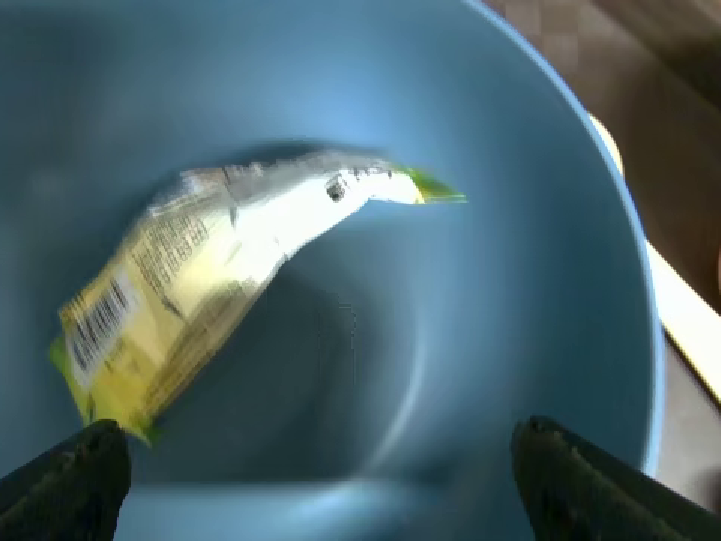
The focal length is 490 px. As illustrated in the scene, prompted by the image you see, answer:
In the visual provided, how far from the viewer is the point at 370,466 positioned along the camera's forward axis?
15.0 cm

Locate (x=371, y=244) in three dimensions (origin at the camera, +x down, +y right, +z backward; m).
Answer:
(-0.008, 0.003, -0.159)

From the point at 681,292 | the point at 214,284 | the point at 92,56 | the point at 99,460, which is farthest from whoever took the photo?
the point at 681,292

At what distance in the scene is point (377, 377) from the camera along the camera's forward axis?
154mm

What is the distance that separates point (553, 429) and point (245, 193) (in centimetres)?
8.3

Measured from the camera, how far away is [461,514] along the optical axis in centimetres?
13.3

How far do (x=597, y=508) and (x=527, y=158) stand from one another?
0.082m

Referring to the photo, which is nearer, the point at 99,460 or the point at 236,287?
the point at 99,460

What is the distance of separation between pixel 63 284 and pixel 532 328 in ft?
0.467

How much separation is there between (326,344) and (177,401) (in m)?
0.050

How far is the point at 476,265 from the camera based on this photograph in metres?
0.146

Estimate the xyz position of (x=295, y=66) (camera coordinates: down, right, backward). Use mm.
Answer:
(-63, -21, -150)

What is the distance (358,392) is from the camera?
6.02 inches

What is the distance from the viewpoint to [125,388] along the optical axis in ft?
0.414

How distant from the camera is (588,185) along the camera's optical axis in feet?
0.384

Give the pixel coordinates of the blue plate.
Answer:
(538, 376)

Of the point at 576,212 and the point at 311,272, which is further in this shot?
the point at 311,272

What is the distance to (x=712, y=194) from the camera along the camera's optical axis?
0.169m
